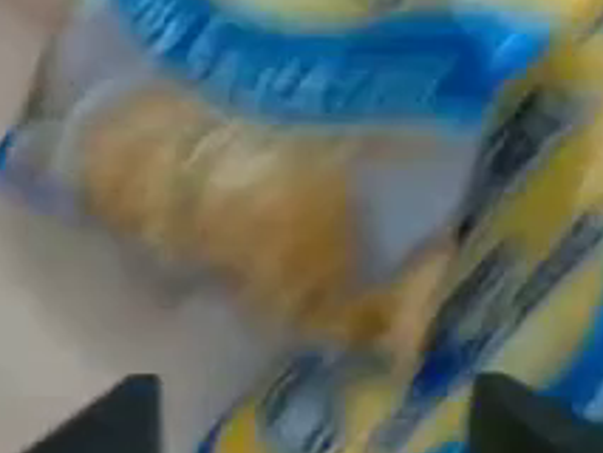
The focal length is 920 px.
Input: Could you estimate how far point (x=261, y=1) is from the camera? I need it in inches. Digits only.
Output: 7.2
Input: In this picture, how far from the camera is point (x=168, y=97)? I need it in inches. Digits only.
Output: 7.7
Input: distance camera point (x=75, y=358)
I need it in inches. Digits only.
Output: 9.5
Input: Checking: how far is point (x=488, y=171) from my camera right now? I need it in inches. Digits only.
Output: 7.6
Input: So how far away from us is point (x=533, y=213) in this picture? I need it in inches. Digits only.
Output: 7.3
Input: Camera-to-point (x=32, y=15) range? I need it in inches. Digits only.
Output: 9.9
